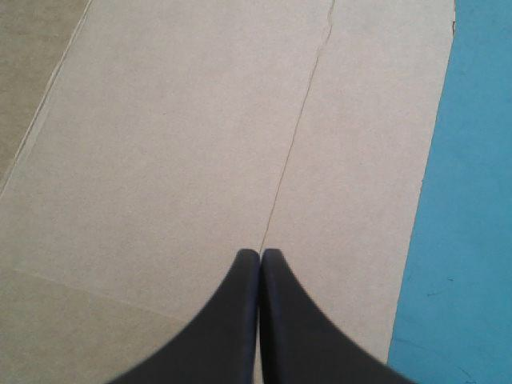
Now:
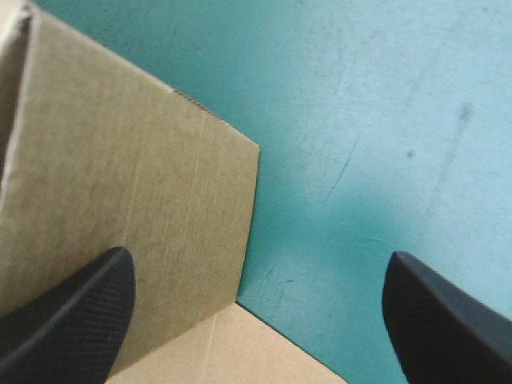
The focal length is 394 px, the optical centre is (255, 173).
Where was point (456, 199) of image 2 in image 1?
[389, 50]
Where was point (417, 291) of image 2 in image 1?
on the gripper
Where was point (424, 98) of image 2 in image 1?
out of view
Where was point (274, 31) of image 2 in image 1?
out of view
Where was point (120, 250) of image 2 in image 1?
on the gripper
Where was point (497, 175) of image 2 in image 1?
[413, 35]
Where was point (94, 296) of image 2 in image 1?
on the gripper
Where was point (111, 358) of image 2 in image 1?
on the gripper
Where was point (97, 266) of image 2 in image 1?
on the gripper
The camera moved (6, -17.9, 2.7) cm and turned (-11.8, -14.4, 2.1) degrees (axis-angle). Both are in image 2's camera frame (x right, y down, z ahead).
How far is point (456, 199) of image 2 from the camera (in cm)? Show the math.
Match in image 1: (389, 50)
Lens distortion: small
Without the rotation = (389, 50) rotated by (11.8, 14.4, -2.1) degrees = (527, -81)
Disparity in y = -81 - 199 = -280 px
Pixels from centre = -81 - 173 = -254 px
Depth = (focal length * move down - pixels from centre * move ahead) / disparity = (394 * (-17.9) - (-254) * 2.7) / (-280) = (-7052.6 - (-685.8)) / (-280) = -6366.8 / (-280) = 22.7 cm
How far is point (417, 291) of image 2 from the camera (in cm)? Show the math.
Match in image 1: it moves with the camera, so can't triangulate
Depth by eye ~ 10.0 cm
